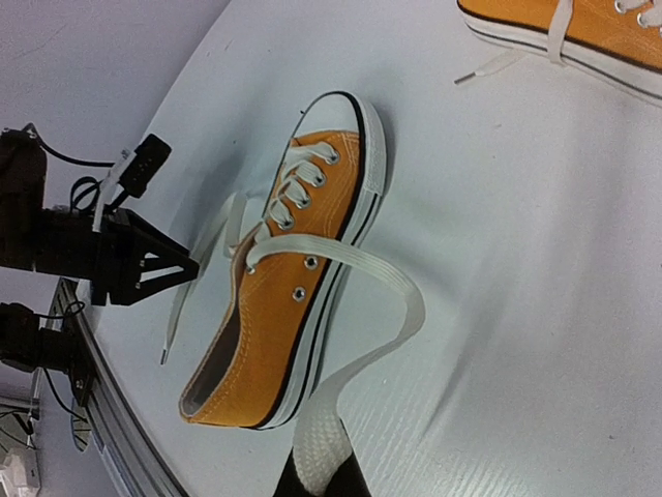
**If I'm looking through this camera, how far away is the point at <397, 163> in m?**
It's about 0.245 m away.

**closer one? the point at <32, 319> / the point at <64, 295>**
The point at <32, 319> is in front.

**Camera-to-point at <622, 159> range in m?**
Approximately 0.152 m.

**What's the camera depth reading for the point at <259, 262> in m?**
0.204 m or so.

**Report the depth value at the point at <389, 297>. Answer in m.**
Maybe 0.216 m.

